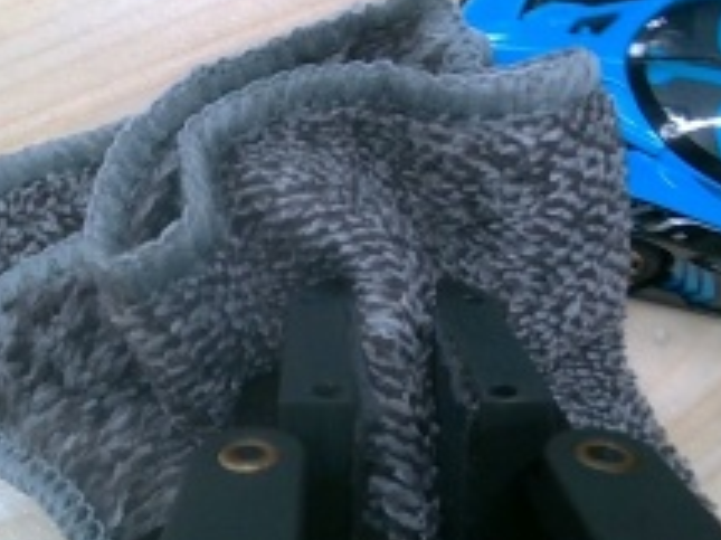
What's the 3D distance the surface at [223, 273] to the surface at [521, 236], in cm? Roughly 3.6 cm.
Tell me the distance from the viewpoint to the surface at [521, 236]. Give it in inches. Roughly 3.5 in.
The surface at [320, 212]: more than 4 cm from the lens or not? Yes.
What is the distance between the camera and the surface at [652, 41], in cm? Roughly 12.7 cm.
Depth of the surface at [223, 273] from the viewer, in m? Roughly 0.084 m.
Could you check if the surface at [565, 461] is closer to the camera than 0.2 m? Yes.
